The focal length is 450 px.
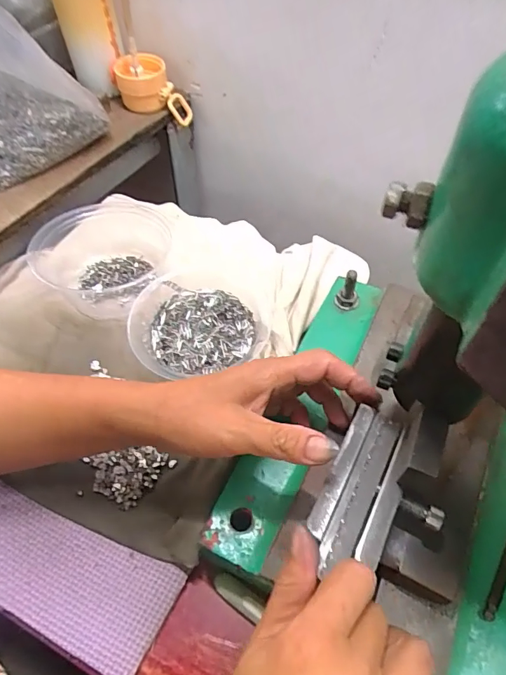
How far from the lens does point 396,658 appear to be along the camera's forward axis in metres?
0.198

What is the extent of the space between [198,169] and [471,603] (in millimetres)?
724

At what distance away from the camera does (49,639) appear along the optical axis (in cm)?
29.6

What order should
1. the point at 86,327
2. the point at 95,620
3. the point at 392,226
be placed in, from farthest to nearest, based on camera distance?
1. the point at 392,226
2. the point at 86,327
3. the point at 95,620

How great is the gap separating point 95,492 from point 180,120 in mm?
530

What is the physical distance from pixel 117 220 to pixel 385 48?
0.334 metres

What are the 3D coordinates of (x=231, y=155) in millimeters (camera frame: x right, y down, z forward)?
(-37, -306, 756)

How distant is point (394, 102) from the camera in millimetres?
560

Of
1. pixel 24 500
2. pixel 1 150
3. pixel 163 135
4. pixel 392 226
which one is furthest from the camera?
pixel 392 226

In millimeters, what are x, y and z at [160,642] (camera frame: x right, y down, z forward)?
(-62, 204, 301)

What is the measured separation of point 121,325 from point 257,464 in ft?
0.696

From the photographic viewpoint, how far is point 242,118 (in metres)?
0.672

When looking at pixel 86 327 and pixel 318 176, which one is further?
pixel 318 176

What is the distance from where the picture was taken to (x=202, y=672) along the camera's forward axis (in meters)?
0.292

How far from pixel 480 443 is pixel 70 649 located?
11.70 inches

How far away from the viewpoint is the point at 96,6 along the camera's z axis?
0.589m

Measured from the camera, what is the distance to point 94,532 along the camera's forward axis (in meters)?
0.333

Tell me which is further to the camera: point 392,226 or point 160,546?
point 392,226

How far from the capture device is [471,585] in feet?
0.867

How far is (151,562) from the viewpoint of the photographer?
0.321m

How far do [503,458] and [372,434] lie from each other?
4.58 inches

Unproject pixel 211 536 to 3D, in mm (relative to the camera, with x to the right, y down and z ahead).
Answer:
(-26, 127, 287)

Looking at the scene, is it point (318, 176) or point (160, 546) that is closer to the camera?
point (160, 546)
